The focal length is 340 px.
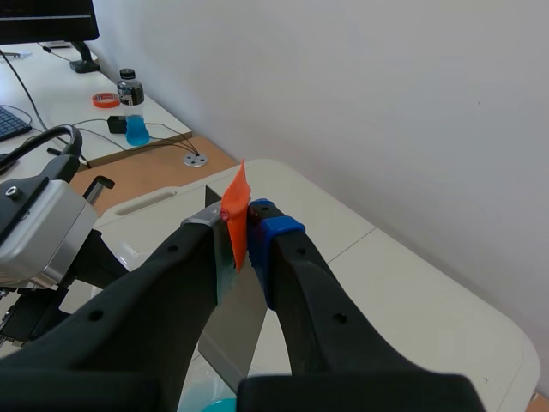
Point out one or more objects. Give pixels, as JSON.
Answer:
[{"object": "orange handle", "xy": [234, 215]}]

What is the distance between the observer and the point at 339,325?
64 mm

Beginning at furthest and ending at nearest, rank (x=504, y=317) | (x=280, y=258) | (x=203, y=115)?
(x=203, y=115) → (x=504, y=317) → (x=280, y=258)

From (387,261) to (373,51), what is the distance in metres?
0.38

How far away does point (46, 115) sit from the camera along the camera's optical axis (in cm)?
110.8

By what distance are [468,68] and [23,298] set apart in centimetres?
59.5

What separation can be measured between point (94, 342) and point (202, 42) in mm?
1035

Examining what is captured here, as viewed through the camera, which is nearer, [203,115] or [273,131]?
[273,131]

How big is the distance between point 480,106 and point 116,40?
1.40 metres

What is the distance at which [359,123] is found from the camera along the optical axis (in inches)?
26.82

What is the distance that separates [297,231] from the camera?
103 millimetres

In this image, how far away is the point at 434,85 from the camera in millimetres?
548

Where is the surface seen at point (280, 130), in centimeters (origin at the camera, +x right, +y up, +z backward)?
(0.4, 18.7, -85.9)

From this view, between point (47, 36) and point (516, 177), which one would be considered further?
point (47, 36)

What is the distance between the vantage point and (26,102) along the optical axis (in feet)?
3.79

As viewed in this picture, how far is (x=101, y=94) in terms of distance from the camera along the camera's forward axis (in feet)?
4.09

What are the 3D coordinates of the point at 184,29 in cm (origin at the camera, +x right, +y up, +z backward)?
(-28.4, 52.2, -99.5)

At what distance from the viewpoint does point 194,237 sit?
9.7 cm
